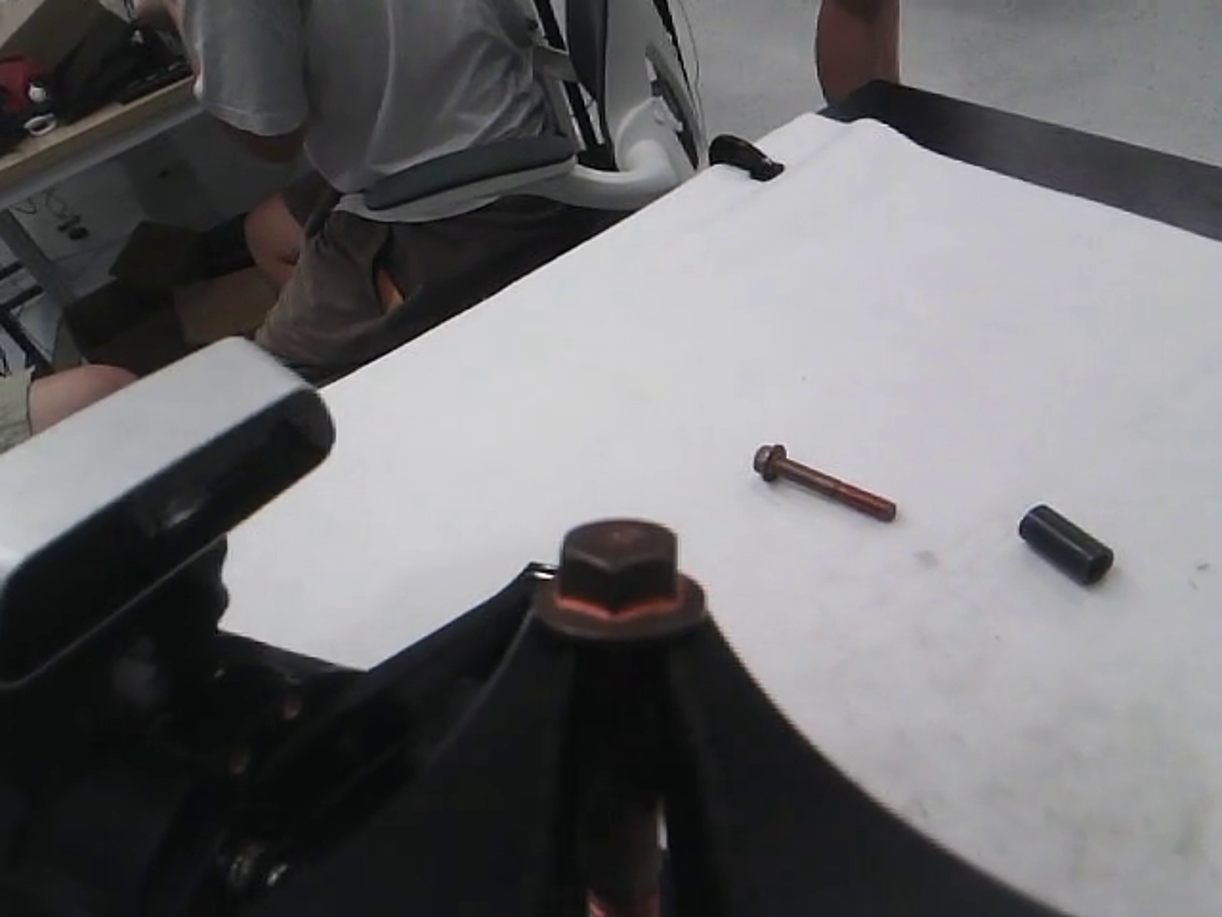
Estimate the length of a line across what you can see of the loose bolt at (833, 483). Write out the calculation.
True size ≈ 7.2 cm
Edge pixels: (754, 456), (893, 504)
Apparent size = sqrt((893 - 754)^2 + (504 - 456)^2) = 147 px
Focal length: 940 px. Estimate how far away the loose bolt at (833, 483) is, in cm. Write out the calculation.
Depth = focal length * true size / apparent size = 940 * 7.2 / 147 = 46.0 cm
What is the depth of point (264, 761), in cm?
16.3
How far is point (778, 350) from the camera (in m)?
0.556
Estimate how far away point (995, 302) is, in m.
0.530
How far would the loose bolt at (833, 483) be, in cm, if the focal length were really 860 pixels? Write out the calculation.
Depth = focal length * true size / apparent size = 860 * 7.2 / 147 = 42.1 cm
